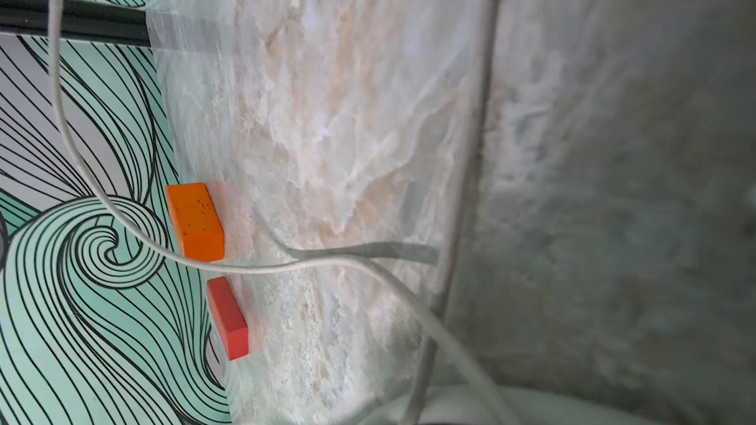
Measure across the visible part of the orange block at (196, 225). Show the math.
Physical size ~ 6.4 cm
Edge pixels: (184, 184), (208, 262)
Apparent size = sqrt((208 - 184)**2 + (262 - 184)**2) = 82 px
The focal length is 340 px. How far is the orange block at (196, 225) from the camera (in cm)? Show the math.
Depth = focal length * physical size / apparent size = 340 * 6.4 / 82 = 26.5 cm
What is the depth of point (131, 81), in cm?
45.2
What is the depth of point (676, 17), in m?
0.035
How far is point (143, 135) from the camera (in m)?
0.458
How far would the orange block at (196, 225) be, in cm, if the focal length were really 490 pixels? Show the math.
Depth = focal length * physical size / apparent size = 490 * 6.4 / 82 = 38.2 cm
